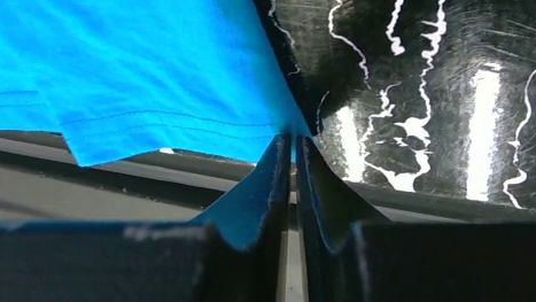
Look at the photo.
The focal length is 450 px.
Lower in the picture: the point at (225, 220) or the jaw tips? The point at (225, 220) is lower in the picture.
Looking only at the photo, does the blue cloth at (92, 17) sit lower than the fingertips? No.
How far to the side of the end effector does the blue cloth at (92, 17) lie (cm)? It comes to 6.5 centimetres to the left.
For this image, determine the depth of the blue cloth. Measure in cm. 14.5 centimetres.
